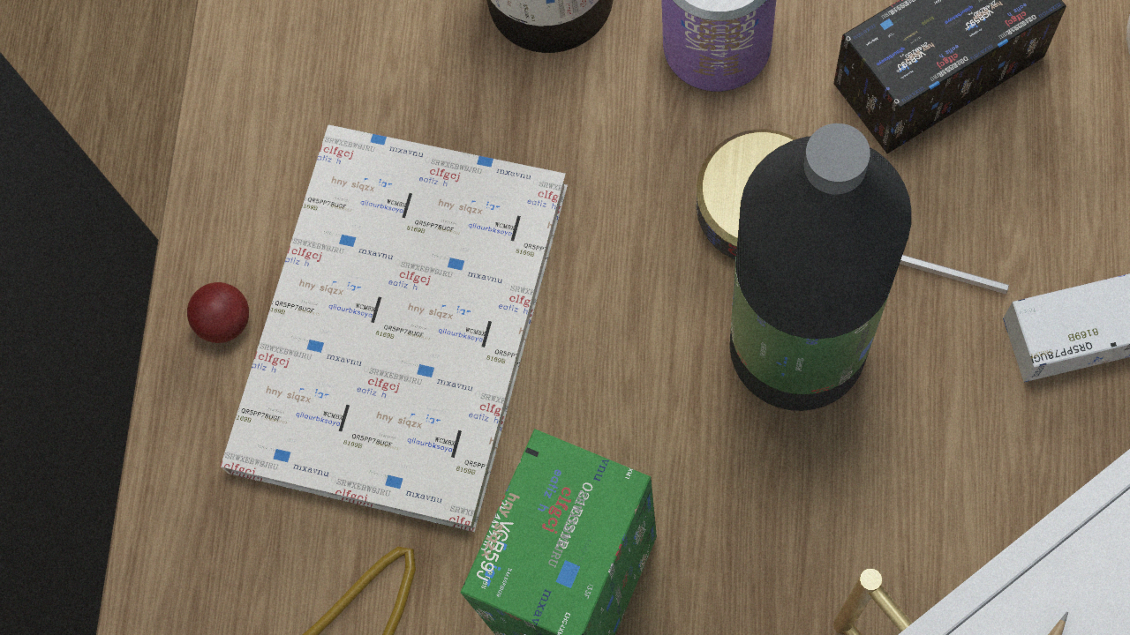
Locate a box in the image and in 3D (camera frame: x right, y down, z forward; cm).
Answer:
(937, 59), at (23.5, -16.3, 107.6)

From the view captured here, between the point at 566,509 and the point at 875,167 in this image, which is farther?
the point at 566,509

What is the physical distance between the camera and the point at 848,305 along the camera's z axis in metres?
0.89

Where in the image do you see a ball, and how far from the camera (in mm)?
(218, 312), 1094 mm

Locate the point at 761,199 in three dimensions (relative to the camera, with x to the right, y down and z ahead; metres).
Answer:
(0.099, -0.060, 0.864)

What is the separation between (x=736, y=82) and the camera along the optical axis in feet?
3.76

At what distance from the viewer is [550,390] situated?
1103 mm

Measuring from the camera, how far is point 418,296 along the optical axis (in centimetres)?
110.6

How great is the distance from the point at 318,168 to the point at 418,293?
11.4cm

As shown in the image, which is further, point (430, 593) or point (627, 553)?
point (430, 593)

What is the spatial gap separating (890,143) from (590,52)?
215 mm

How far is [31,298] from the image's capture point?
1615mm

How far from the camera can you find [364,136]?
3.755 feet

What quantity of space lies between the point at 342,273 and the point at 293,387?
0.08 m

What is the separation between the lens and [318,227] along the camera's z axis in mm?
1126

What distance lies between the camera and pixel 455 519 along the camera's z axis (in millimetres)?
1059

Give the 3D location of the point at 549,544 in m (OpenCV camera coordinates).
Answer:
(-0.008, 0.119, 0.896)

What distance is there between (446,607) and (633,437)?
159mm

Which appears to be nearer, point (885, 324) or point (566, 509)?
point (566, 509)
